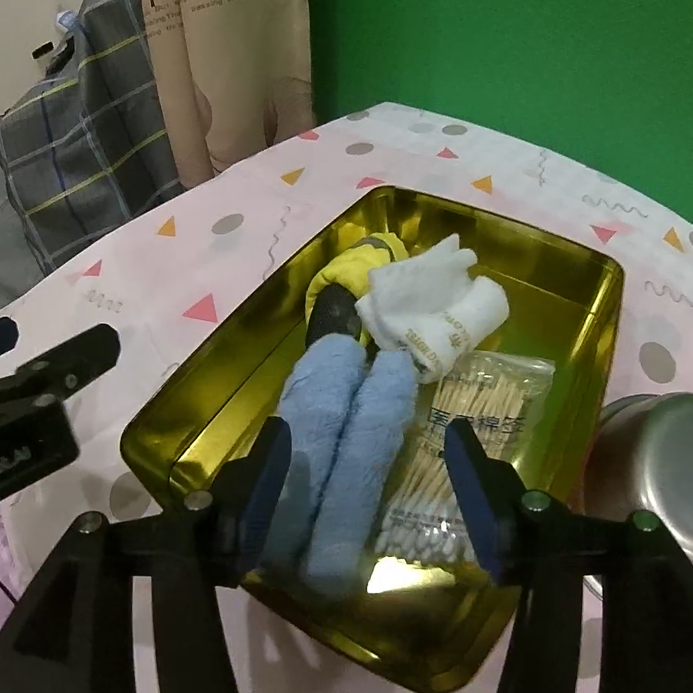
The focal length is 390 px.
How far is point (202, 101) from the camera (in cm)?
40.4
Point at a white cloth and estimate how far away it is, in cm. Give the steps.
Position in the image: (423, 303)
Endpoints: (394, 263), (471, 349)
Span in pixels = √((471 − 394)² + (349 − 263)²) = 115 px
Actual span ≈ 5.8 cm
Depth = focal length × actual span / span in pixels = 390 × 5.8 / 115 = 19.7 cm
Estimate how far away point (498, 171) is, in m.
0.35
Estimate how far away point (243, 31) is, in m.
0.37
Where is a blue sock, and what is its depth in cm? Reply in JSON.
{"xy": [381, 414], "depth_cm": 14.7}
